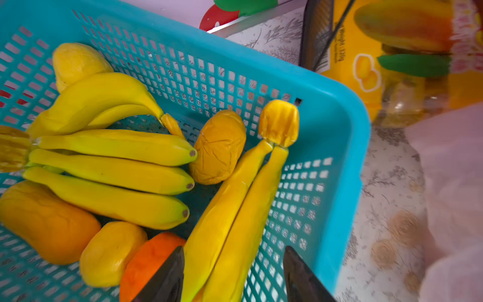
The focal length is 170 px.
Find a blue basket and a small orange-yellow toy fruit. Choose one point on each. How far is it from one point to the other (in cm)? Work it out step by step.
Blue basket: at (202, 74), depth ~ 17.7 cm
Small orange-yellow toy fruit: at (222, 139), depth ~ 17.0 cm
Gap across the image ~ 6.7 cm
Depth gap = 17.7 - 17.0 = 0.7 cm
Distance = sqrt(gap across the image**2 + depth gap**2) = sqrt(6.7**2 + 0.7**2) = 6.7 cm
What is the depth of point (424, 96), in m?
0.157
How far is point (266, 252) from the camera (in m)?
0.162
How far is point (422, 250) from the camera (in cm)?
19.9
